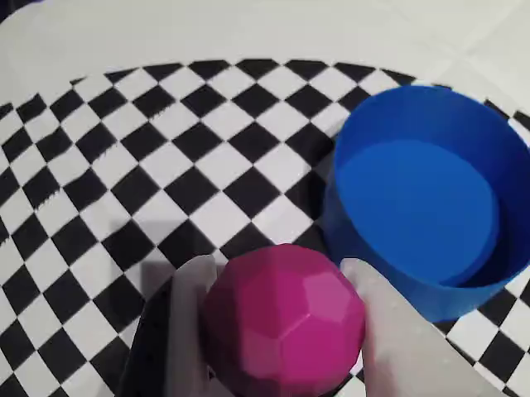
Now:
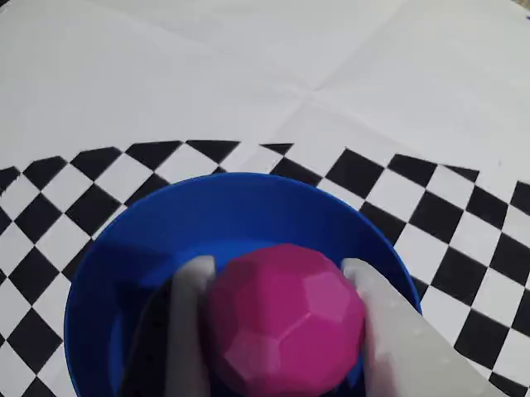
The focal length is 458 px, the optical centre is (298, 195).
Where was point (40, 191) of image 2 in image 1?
[256, 83]
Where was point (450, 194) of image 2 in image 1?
out of view
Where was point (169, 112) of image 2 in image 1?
[363, 48]
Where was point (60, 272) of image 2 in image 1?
[282, 143]
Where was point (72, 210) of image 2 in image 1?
[290, 101]
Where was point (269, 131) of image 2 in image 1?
[437, 78]
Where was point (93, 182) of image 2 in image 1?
[307, 84]
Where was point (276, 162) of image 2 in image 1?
hidden
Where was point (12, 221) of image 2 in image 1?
[228, 101]
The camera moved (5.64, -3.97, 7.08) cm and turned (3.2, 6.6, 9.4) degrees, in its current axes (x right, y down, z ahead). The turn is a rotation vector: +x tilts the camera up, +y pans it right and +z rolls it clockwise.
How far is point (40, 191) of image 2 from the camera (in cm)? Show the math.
In image 1: (256, 83)
Lens distortion: too large to triangulate
Estimated depth ≈ 17.5 cm
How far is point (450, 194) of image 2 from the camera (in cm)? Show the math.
In image 1: out of view, so can't triangulate
Estimated depth ≈ 19.0 cm
